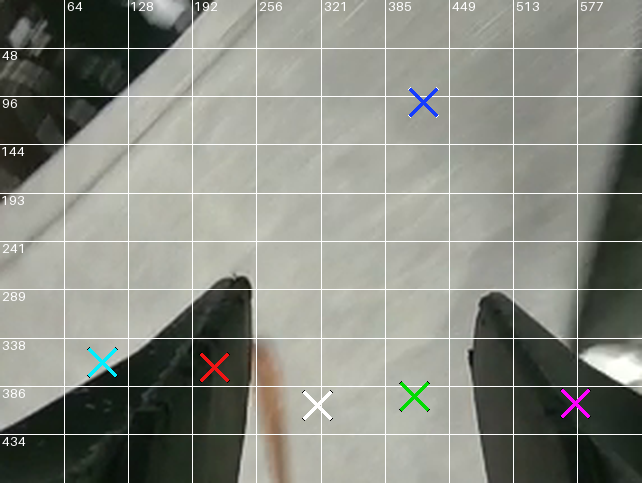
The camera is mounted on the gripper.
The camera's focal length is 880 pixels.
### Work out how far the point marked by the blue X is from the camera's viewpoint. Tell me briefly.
24 centimeters from the camera.

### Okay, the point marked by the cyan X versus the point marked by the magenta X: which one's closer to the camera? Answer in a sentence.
That would be the point marked by the magenta X.

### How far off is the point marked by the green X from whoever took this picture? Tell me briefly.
29 centimeters.

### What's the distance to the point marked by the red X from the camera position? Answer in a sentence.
It's 12 centimeters away.

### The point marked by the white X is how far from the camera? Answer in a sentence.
That's 32 centimeters.

